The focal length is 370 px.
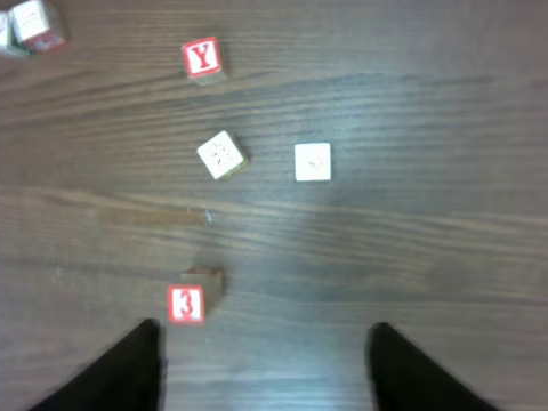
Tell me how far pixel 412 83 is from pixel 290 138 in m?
0.116

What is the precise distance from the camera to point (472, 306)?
0.326 meters

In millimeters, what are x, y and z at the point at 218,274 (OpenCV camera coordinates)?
(-51, 64, 346)

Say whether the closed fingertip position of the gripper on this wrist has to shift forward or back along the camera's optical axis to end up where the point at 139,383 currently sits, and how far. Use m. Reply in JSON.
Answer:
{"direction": "back", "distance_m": 0.018}

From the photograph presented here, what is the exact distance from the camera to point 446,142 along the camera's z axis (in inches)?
12.61

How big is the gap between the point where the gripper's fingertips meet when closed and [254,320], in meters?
0.271

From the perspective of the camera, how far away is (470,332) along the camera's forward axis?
1.076 feet

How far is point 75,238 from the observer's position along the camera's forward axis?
373mm

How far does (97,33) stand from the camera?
35.7cm

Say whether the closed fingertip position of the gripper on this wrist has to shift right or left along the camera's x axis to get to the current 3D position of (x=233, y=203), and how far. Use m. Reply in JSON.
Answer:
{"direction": "left", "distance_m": 0.038}

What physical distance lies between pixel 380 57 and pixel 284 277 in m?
0.216

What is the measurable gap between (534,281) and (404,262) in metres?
0.111

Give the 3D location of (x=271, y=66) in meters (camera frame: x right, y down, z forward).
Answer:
(-0.002, -0.126, 0.337)

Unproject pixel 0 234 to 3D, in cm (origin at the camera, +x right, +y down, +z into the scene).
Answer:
(-28.6, 3.0, 38.5)

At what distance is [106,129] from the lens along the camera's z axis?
0.362 meters

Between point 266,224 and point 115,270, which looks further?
point 115,270

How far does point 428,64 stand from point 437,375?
0.314 metres

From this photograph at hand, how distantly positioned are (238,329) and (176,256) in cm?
9.2

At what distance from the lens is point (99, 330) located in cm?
37.7

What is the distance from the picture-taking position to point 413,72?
32.0 cm

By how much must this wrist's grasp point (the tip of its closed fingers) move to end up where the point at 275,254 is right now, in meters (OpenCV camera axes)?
(0.002, 0.011, 0.252)

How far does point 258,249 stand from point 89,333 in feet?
0.653

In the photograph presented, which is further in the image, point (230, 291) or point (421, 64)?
point (230, 291)

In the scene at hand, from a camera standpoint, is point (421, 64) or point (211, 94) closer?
point (421, 64)

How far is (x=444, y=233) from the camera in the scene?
325 millimetres
